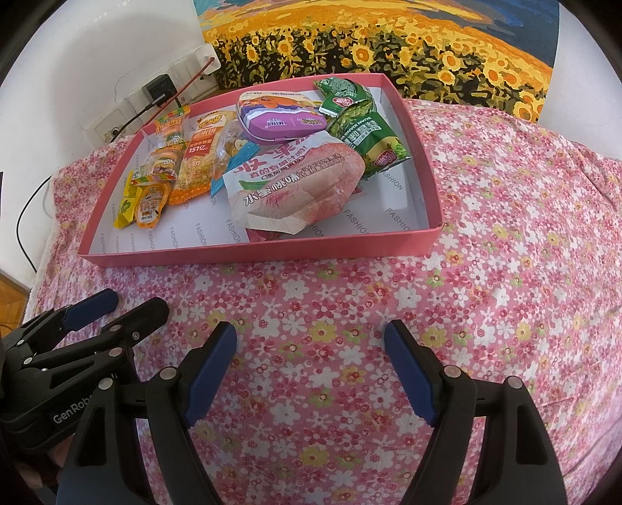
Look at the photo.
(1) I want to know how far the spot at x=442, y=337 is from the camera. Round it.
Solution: 11 cm
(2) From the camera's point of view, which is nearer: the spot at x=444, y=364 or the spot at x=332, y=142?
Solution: the spot at x=444, y=364
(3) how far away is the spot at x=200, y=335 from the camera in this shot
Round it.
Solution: 12 cm
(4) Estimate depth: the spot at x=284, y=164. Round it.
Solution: 13 cm
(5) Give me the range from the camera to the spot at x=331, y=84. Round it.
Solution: 15 cm
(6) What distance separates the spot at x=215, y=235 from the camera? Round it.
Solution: 15 cm
